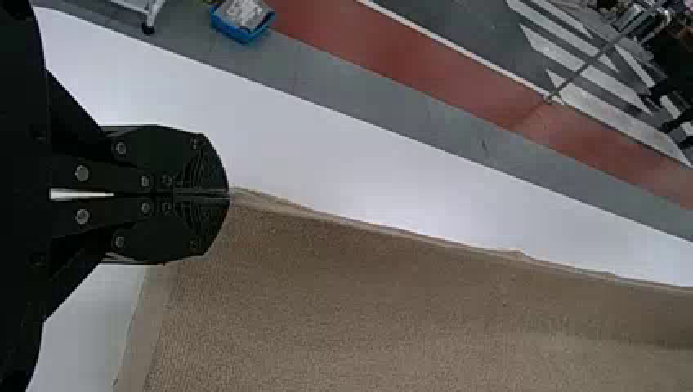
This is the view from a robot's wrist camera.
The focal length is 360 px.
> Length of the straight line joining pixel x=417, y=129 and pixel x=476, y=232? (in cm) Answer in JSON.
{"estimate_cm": 162}
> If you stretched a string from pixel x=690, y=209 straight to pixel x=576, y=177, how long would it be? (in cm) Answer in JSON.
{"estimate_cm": 171}
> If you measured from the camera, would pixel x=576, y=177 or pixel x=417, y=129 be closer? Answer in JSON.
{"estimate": "pixel x=417, y=129"}
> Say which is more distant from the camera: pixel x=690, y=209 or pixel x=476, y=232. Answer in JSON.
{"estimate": "pixel x=690, y=209"}
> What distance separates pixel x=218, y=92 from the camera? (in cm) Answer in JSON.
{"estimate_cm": 39}
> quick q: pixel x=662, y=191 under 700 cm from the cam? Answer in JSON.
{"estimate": true}
